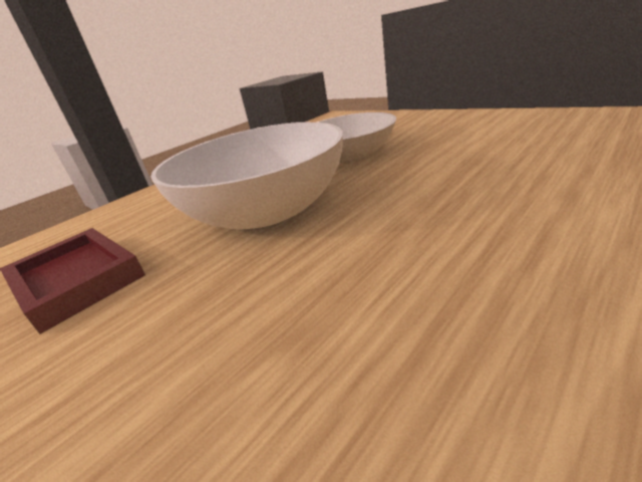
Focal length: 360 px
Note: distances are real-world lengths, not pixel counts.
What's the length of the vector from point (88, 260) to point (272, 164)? 7 inches
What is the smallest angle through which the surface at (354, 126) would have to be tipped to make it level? 57°
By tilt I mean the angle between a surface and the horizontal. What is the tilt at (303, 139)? 70°
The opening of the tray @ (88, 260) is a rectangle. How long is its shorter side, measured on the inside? 2 inches
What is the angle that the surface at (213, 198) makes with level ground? 77°
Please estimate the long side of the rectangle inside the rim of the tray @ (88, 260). 3 inches
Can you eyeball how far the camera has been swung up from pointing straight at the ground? 60°
